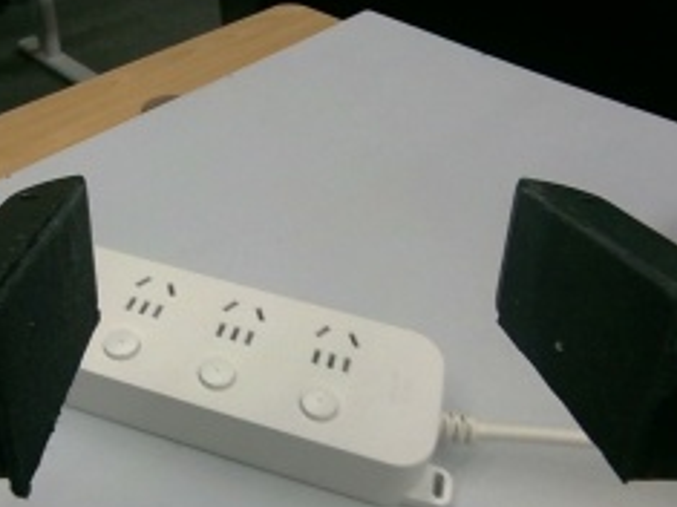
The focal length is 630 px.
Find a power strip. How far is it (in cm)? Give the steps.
Position in the image: (280, 384)
Endpoints: (249, 463), (293, 301)
Apparent size = √((293 − 249)² + (463 − 301)²) = 168 px
True size ≈ 7.2 cm
Distance = focal length × true size ÷ apparent size = 630 × 7.2 ÷ 168 = 27.0 cm
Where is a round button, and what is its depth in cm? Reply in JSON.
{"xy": [318, 401], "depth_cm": 24.4}
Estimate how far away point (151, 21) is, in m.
2.033
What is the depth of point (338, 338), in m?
0.269
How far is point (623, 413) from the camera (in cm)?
8.2
